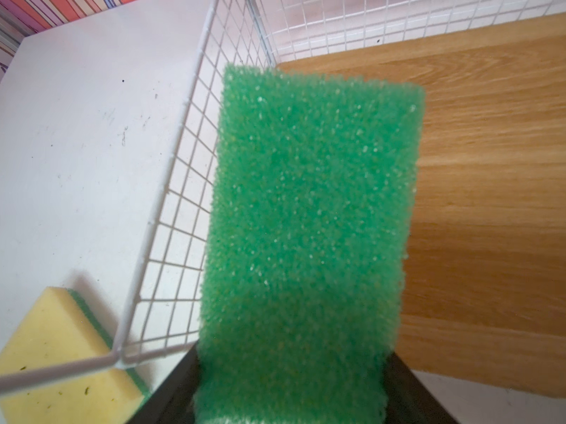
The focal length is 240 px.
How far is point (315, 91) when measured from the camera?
7.4 centimetres

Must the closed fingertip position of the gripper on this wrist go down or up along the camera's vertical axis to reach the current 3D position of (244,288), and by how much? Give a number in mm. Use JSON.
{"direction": "up", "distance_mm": 28}

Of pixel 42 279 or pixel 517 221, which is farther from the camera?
pixel 42 279

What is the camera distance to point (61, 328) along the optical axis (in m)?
0.172

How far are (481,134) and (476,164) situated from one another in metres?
0.018

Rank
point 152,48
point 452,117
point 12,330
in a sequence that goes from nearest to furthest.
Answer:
point 452,117 < point 12,330 < point 152,48

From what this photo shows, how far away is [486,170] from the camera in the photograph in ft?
0.410

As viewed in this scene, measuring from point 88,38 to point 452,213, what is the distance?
485 millimetres

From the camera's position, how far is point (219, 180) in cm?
7.7

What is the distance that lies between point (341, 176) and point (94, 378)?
19.3 centimetres

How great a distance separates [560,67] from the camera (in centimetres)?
12.9

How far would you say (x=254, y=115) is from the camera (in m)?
0.073

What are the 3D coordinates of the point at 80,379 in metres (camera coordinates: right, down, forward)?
(-0.130, 0.101, 0.155)

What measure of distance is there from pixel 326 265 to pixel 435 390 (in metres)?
0.098

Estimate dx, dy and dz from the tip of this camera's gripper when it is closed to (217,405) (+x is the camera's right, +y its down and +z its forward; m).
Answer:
(-0.023, 0.008, -0.019)

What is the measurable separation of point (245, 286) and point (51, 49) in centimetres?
51.8

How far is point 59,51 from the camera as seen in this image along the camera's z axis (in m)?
0.358

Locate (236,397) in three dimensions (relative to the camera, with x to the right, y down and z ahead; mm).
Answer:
(-15, 56, 77)

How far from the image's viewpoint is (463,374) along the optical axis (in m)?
0.105

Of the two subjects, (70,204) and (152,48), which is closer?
(70,204)

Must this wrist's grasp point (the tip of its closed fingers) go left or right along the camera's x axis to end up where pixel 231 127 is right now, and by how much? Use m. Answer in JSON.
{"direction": "left", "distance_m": 0.019}

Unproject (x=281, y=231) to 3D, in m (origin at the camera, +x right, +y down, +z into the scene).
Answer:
(0.000, 0.006, 0.076)

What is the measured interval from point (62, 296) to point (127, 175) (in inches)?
4.15

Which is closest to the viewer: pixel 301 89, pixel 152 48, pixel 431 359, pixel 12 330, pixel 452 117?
pixel 301 89

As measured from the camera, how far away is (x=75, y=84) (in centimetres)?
31.4

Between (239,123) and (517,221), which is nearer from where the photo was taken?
(239,123)

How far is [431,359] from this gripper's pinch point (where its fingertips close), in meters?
0.070
